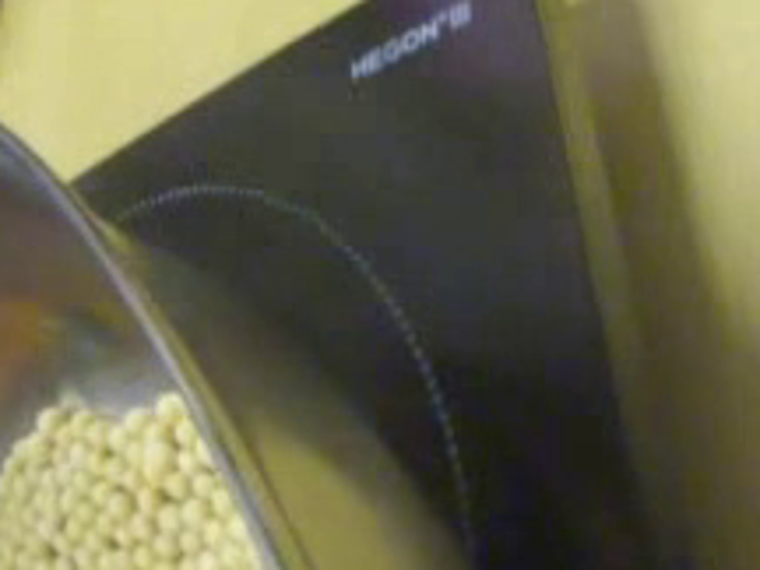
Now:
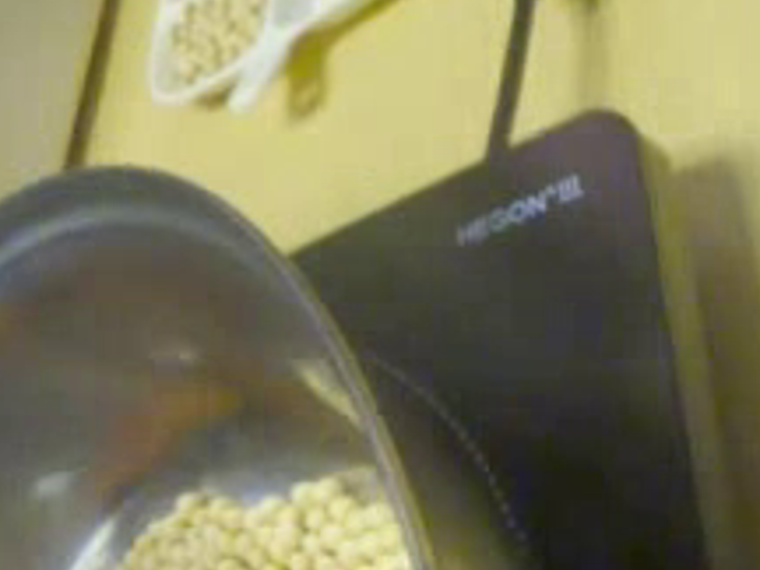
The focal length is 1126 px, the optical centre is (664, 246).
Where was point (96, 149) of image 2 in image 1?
out of view
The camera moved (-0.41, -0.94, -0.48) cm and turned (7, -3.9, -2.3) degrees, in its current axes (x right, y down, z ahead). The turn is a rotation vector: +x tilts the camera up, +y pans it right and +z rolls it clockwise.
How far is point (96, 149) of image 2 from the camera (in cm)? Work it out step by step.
Same point in image 1: out of view, so can't triangulate
Estimated depth ≈ 47.8 cm
